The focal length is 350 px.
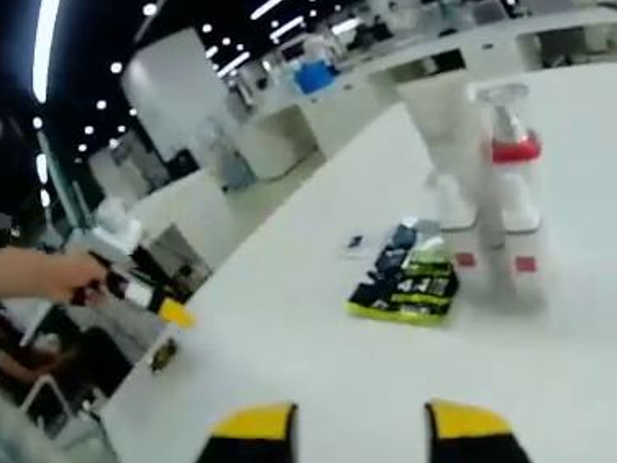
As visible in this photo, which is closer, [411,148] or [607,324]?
[607,324]

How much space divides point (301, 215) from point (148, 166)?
4878 mm

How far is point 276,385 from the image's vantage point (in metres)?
0.317

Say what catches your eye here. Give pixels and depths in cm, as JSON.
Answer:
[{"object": "tall white bottle", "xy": [447, 156], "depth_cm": 23.9}, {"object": "red collar", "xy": [516, 151], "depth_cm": 19.6}, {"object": "black-and-green packet", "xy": [409, 291], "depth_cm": 32.3}]

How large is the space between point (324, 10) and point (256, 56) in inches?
51.59

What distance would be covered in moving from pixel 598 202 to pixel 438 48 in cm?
242.2

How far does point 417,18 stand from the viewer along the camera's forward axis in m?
4.467

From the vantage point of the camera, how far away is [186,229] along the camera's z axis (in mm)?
1989

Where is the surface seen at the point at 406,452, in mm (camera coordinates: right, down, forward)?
(62, 152, 194)

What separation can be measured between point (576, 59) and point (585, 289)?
3080 mm

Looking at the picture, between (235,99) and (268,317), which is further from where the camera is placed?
(235,99)

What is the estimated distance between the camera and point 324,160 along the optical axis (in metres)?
3.540

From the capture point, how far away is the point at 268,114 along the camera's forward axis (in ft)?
10.998

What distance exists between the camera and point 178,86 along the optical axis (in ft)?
13.081

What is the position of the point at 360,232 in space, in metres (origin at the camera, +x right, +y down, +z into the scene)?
(0.072, 0.001, 0.476)

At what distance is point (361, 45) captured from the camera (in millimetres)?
4782

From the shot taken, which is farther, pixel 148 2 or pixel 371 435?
pixel 148 2

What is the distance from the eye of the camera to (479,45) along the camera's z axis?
67.86 inches
